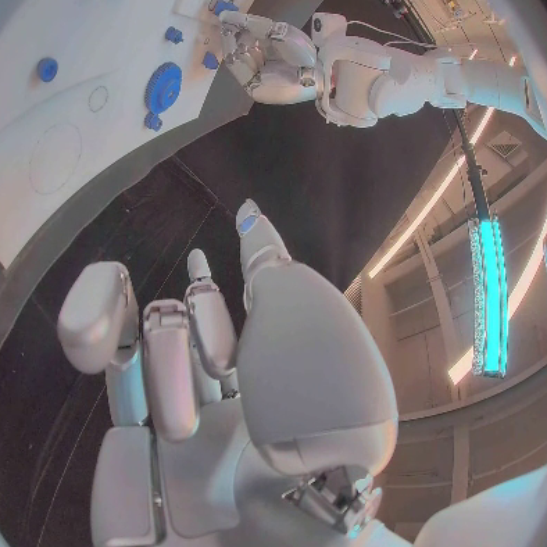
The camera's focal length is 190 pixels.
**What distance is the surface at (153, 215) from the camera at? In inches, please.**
I'd estimate 26.0 inches.

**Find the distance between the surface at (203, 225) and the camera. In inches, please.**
Close to 32.1 inches.

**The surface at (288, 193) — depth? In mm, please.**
Looks like 993 millimeters.

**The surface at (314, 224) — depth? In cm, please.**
About 110.6 centimeters.

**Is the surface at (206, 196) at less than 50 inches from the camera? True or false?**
true

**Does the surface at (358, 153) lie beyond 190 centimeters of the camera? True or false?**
false

